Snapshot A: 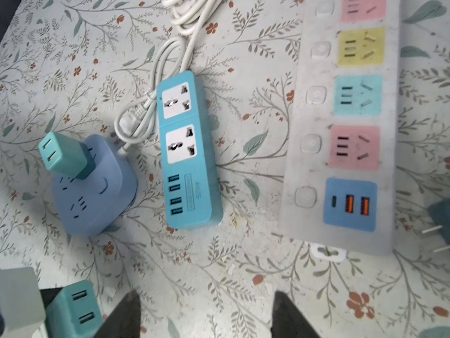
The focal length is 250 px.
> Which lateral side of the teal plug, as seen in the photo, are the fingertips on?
Right.
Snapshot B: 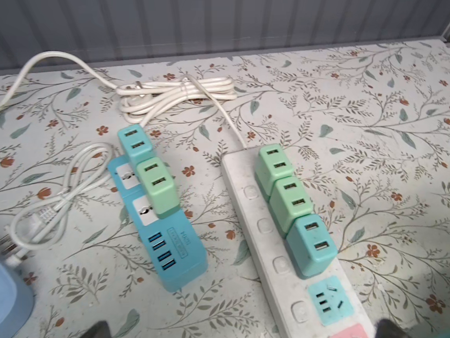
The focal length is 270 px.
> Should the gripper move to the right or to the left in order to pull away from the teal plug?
Left.
